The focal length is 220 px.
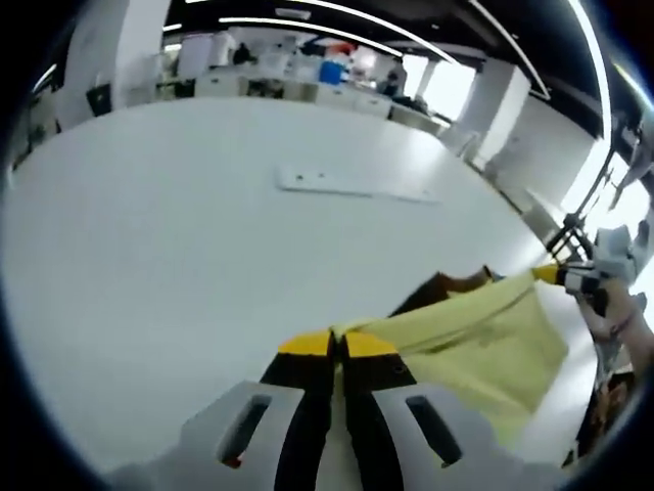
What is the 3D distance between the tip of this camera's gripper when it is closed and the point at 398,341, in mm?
46

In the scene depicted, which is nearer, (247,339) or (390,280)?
(247,339)

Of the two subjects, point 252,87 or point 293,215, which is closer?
point 293,215

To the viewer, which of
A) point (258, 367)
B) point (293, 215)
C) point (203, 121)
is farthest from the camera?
point (203, 121)

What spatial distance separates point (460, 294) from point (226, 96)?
2.10 meters

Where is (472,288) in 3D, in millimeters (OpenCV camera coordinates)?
(155, 54, 206)

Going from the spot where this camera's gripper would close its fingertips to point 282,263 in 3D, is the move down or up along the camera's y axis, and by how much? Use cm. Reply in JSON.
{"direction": "up", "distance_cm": 3.2}

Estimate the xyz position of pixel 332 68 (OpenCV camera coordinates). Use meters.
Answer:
(-0.025, -1.692, 1.630)

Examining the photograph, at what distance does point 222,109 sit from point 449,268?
0.62 m

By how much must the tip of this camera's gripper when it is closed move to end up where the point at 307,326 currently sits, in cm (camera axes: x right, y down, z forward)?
(-1.7, 1.0, 2.0)

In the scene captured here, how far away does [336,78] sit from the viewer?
171.0 centimetres

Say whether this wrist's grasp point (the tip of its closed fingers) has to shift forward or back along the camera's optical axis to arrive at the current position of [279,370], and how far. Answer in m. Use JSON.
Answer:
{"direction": "back", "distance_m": 0.049}

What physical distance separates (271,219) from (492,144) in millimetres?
4448

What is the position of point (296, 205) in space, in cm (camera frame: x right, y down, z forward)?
(-4.3, -4.0, 23.8)

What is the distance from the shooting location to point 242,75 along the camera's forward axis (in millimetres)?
1352

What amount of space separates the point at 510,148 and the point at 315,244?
4981 mm

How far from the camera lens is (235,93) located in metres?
1.44

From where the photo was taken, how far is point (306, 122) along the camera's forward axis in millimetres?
484

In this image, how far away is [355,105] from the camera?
1.84 metres

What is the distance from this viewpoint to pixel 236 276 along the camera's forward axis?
0.16 metres

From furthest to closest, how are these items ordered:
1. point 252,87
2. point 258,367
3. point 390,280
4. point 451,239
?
point 252,87
point 451,239
point 390,280
point 258,367

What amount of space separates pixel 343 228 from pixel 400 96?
8.840 feet

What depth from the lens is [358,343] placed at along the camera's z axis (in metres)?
0.10

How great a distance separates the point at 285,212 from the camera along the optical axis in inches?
8.87

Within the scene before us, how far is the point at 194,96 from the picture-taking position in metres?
1.27

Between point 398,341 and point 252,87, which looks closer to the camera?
point 398,341

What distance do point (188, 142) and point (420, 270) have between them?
0.41m
